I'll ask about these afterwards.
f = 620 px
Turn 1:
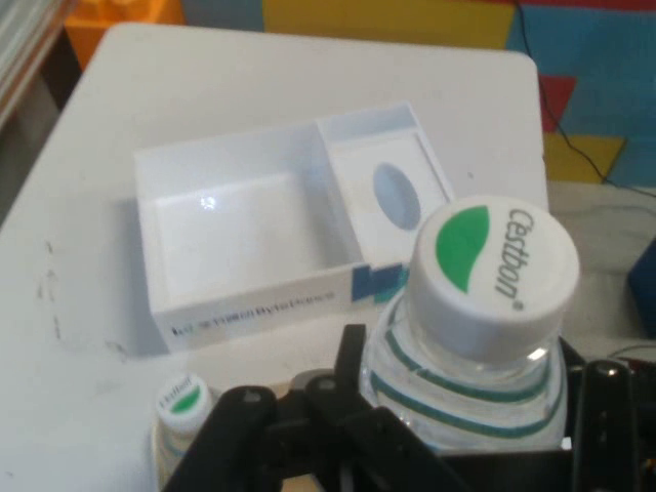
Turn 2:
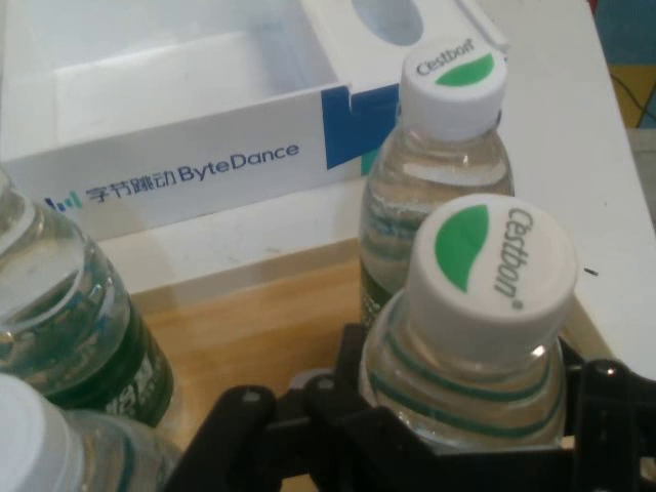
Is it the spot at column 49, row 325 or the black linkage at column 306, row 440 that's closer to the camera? black linkage at column 306, row 440
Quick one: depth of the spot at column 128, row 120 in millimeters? 467
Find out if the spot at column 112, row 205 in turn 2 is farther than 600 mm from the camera No
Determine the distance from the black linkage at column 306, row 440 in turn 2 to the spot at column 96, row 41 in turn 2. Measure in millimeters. 458
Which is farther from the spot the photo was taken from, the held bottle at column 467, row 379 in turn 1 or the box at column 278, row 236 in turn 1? box
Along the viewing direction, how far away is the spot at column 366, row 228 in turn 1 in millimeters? 589
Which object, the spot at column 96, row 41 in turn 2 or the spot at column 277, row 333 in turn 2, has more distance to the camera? spot at column 96, row 41 in turn 2
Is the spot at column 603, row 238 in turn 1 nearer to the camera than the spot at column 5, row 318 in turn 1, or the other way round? spot at column 5, row 318 in turn 1
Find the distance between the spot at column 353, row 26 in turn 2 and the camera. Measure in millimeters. 407
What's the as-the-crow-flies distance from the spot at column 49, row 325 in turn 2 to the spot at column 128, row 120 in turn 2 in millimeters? 293
